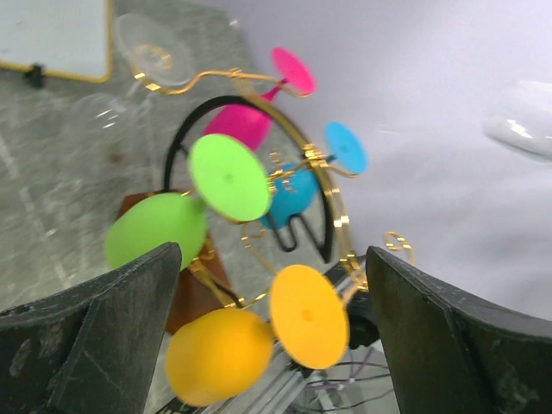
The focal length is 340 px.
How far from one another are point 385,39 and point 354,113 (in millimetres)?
167

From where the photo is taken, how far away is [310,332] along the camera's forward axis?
237 millimetres

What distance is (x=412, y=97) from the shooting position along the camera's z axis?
711 millimetres

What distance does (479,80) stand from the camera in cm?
63.4

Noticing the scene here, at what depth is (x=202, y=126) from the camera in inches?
25.86

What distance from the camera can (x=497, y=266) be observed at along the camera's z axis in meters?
0.697

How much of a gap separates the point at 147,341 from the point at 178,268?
0.036 metres

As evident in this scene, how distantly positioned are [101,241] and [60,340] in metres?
0.421

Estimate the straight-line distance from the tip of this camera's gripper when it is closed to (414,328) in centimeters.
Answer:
7.1

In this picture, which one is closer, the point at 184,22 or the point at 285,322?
the point at 285,322

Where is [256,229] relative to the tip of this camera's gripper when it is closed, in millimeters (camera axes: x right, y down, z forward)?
(-36, 20, 495)

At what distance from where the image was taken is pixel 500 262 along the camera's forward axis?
0.690m

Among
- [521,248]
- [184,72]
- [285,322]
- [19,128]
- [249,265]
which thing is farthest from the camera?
[521,248]

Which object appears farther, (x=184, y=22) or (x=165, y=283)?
(x=184, y=22)

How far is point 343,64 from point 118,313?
806 mm

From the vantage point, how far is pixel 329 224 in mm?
327

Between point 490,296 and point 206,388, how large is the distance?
0.676m

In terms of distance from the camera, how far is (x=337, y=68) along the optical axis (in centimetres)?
79.2

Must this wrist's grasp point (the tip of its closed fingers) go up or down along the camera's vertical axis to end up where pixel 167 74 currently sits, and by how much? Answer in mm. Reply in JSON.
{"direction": "up", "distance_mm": 132}

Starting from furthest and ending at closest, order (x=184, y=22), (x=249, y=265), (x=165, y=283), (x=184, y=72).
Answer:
(x=184, y=22) → (x=249, y=265) → (x=184, y=72) → (x=165, y=283)

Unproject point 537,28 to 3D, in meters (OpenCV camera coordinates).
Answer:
(0.452, -0.311, 0.576)

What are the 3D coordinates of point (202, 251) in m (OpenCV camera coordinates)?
(-0.112, 0.065, 0.521)

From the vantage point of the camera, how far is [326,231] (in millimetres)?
331

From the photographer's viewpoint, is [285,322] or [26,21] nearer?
[285,322]

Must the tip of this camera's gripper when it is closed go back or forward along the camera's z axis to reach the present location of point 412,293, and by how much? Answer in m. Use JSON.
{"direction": "back", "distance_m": 0.053}

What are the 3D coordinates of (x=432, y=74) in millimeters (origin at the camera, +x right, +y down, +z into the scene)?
(320, -273, 679)

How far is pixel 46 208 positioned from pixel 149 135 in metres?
0.206
